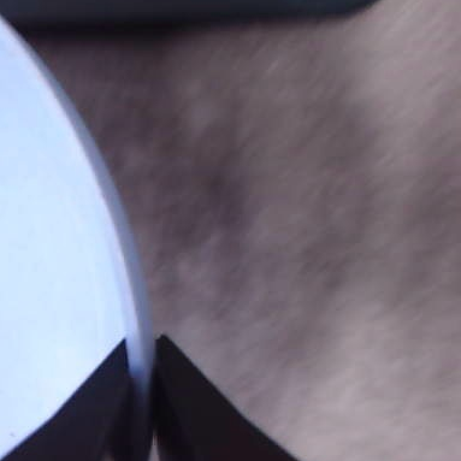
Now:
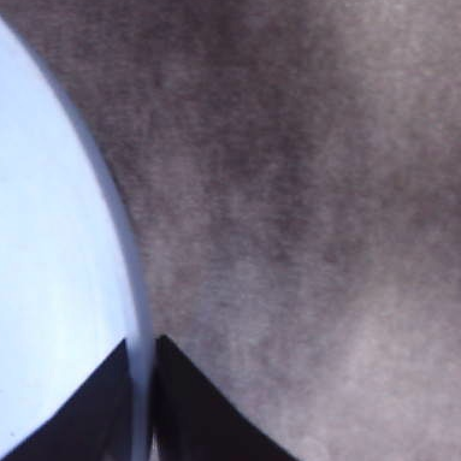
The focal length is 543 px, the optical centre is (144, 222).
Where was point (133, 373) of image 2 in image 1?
on the gripper
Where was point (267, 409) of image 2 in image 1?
hidden
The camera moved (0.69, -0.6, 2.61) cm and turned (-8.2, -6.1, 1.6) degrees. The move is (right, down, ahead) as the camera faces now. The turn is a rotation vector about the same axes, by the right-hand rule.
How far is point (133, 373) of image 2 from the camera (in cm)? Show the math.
Match in image 1: it moves with the camera, so can't triangulate
Depth by eye ≈ 10.1 cm
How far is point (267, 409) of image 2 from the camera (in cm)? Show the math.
Match in image 1: hidden, so can't triangulate
Depth by eye ≈ 16.7 cm
